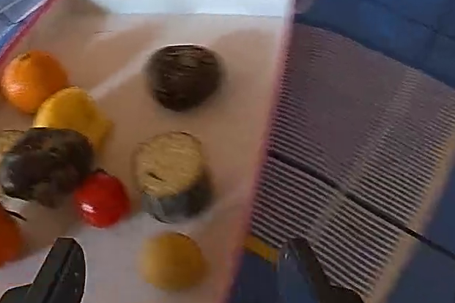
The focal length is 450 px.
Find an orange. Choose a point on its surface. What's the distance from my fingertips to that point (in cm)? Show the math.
Where the fingertips would meet: at (184, 250), depth ≈ 12.9 cm
Orange: at (33, 76), depth ≈ 26.7 cm
Ahead = object depth - fingertip depth = 26.7 - 12.9 = 13.8 cm
Right of the fingertips ≈ -9.2 cm
Down from the fingertips ≈ -6.8 cm
Distance = √(ahead² + right² + down²) = √(13.8² + (-9.2)² + (-6.8)²) = 17.9 cm
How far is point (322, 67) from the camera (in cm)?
26.9
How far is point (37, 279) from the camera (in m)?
0.094
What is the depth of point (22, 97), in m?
0.270
